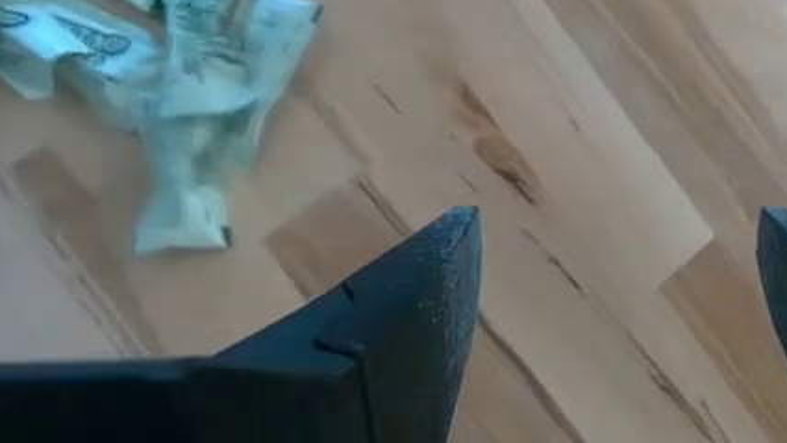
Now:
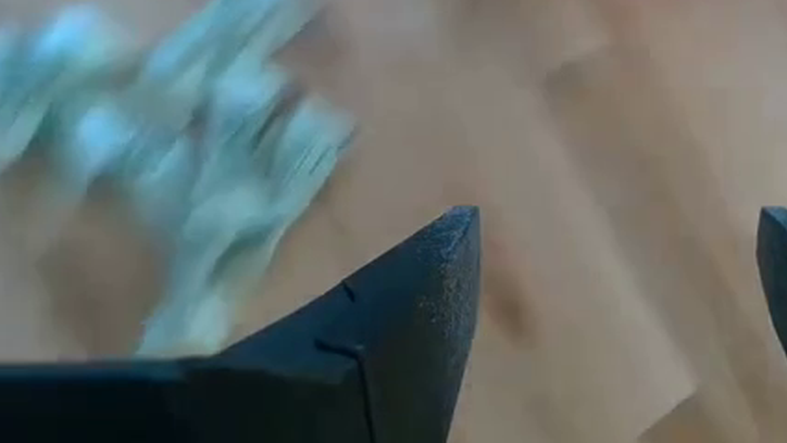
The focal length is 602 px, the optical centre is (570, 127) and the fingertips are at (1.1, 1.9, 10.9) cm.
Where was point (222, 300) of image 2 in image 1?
[215, 189]
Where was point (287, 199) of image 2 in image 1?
[264, 81]
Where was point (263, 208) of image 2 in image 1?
[240, 94]
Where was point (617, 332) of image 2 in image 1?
[627, 187]
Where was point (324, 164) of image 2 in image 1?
[298, 39]
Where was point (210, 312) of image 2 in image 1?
[205, 202]
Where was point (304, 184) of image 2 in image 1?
[280, 63]
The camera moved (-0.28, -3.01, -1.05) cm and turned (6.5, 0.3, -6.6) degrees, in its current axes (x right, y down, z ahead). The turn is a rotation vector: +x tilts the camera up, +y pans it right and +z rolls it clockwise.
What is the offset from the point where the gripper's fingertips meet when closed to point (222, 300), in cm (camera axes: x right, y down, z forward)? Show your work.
Match in image 1: (215, 189)
Lens distortion: small
With the camera's turn undone = (215, 189) rotated by (-6.5, -0.3, 6.6) degrees = (197, 217)
Shift in y = 217 - 300 = -83 px
Pixels from centre = 217 - 127 = 90 px
Depth = (focal length × move down - pixels from centre × move ahead) / shift = (602 × (-3.01) - 90 × (-1.05)) / (-83) = (-1812.02 - (-94.5)) / (-83) = -1717.52 / (-83) = 20.7 cm
Right of the camera = (x - centre x) × depth / focal length = (222 - 570) × 20.7 / 602 = -12.0 cm
Down from the camera = (y - centre y) × depth / focal length = (300 - 127) × 20.7 / 602 = 5.9 cm
From the fingertips = (right, down, depth) - fingertips = (-12.0, 5.9, 20.7) - (1.1, 1.9, 10.9) = (-13.1, 4.0, 9.8) cm
Would the fingertips close on that exact spot? no
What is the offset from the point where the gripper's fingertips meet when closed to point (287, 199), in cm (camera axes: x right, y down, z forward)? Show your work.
Match in image 1: (264, 81)
Lens distortion: small
With the camera's turn undone = (264, 81) rotated by (-6.5, -0.3, 6.6) degrees = (265, 114)
Shift in y = 114 - 199 = -85 px
Pixels from centre = 114 - 127 = -13 px
Depth = (focal length × move down - pixels from centre × move ahead) / shift = (602 × (-3.01) - (-13) × (-1.05)) / (-85) = (-1812.02 - 13.65) / (-85) = -1825.67 / (-85) = 21.5 cm
Right of the camera = (x - centre x) × depth / focal length = (287 - 570) × 21.5 / 602 = -10.1 cm
Down from the camera = (y - centre y) × depth / focal length = (199 - 127) × 21.5 / 602 = 2.6 cm
From the fingertips = (right, down, depth) - fingertips = (-10.1, 2.6, 21.5) - (1.1, 1.9, 10.9) = (-11.2, 0.7, 10.6) cm
Would the fingertips close on that exact spot? no
